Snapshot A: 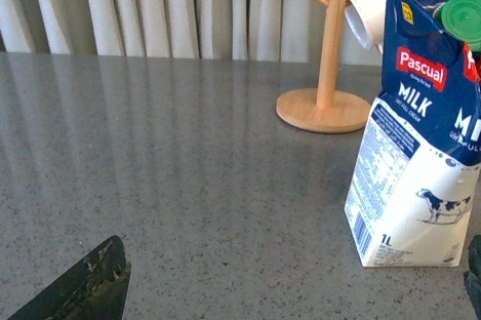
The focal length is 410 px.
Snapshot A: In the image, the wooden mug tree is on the right.
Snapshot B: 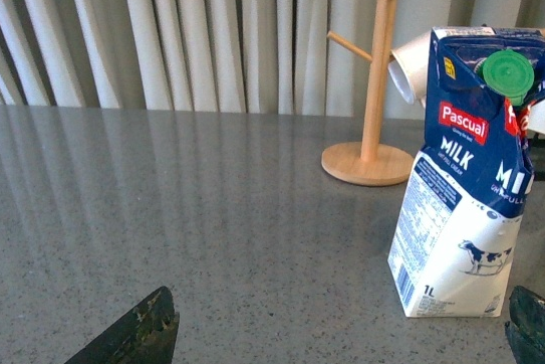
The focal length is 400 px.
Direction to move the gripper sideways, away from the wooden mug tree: left.
